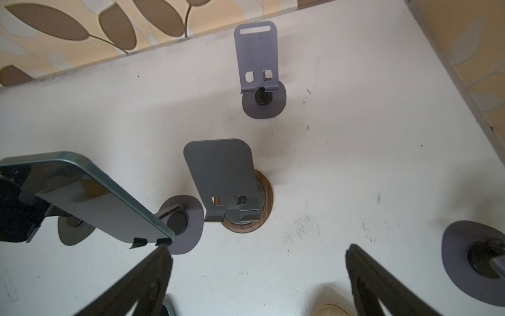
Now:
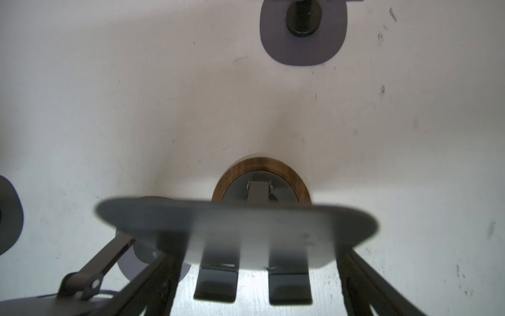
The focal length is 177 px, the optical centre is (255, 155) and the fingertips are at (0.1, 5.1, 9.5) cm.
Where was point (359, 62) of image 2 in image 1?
[294, 115]
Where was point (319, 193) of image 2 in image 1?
[277, 185]
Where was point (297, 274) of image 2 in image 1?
[252, 210]
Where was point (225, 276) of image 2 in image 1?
[219, 213]
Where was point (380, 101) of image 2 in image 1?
[307, 133]
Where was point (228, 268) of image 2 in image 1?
[218, 208]
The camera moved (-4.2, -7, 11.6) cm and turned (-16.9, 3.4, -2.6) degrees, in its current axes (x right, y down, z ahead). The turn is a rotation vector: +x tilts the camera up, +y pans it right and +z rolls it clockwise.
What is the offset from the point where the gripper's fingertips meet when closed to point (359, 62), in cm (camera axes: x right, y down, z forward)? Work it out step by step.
Match in image 1: (294, 115)
Lens distortion: small
Corrected for the turn = (294, 115) rotated by (16.9, -3.4, 2.6) degrees = (290, 57)
Shift in x = 290 - 359 = -69 px
Pixels from centre = 290 - 255 = 35 px
Depth = (focal length · move right - pixels from centre · move ahead) / shift = (177 · (-4.2) - 35 · 11.6) / (-69) = (-743.4 - 406) / (-69) = -1149.4 / (-69) = 16.7 cm
Right of the camera ≈ 9.9 cm
Down from the camera ≈ -8.2 cm
Offset = (right, down, depth) - fingertips = (9.9, -8.2, 16.7) - (0.1, 5.1, 9.5) = (9.8, -13.3, 7.2) cm
If I closed now, would that point be between the fingertips? no
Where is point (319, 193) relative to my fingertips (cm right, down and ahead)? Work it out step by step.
Match in image 1: (277, 185)
Lens distortion: small
Corrected for the turn = (277, 185) rotated by (16.9, -3.4, 2.6) degrees = (266, 133)
Shift in y = 133 - 193 = -60 px
Pixels from centre = 133 - 155 = -22 px
Depth = (focal length · move down - pixels from centre · move ahead) / shift = (177 · (-7) - (-22) · 11.6) / (-60) = (-1239 - (-255.2)) / (-60) = -983.8 / (-60) = 16.4 cm
Right of the camera ≈ 6.0 cm
Down from the camera ≈ 3.3 cm
Offset = (right, down, depth) - fingertips = (6.0, 3.3, 16.4) - (0.1, 5.1, 9.5) = (5.9, -1.8, 6.9) cm
If I closed now, would that point be between the fingertips? no
